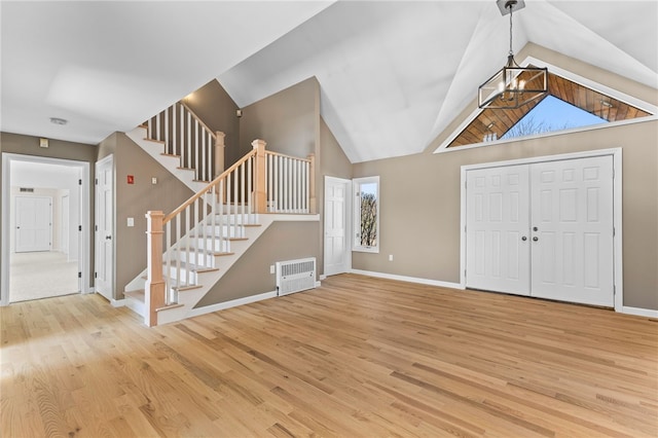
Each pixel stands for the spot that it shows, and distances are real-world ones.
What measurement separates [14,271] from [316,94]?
24.1 feet

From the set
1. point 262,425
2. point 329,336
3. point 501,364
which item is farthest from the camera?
point 329,336

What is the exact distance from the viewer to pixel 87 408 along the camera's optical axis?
74.2 inches

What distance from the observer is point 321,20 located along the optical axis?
439 cm

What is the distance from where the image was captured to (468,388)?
6.89 feet

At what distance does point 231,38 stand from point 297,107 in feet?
11.4

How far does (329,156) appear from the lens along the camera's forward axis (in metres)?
6.07

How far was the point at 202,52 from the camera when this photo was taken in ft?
7.72

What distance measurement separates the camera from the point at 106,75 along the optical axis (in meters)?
2.66

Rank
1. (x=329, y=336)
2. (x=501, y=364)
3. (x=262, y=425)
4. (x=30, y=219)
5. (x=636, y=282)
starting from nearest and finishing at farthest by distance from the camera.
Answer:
(x=262, y=425) < (x=501, y=364) < (x=329, y=336) < (x=636, y=282) < (x=30, y=219)

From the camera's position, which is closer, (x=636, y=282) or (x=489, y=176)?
(x=636, y=282)

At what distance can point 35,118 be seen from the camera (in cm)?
360

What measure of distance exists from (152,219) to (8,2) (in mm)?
2087

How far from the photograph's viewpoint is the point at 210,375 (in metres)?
2.27

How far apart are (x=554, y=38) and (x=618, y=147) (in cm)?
163

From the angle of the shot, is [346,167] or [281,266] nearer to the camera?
[281,266]

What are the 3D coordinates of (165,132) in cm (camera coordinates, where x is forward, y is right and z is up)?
(476, -261, 138)

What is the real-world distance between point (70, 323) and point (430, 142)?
580 centimetres

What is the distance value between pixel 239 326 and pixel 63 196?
11168mm

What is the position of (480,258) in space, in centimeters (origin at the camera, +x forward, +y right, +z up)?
(494, 251, -65)

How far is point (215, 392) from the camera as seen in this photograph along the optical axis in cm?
205

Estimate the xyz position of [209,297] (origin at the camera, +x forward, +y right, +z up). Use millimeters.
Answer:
(3816, -1529, -1004)

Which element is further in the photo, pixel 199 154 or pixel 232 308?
pixel 199 154
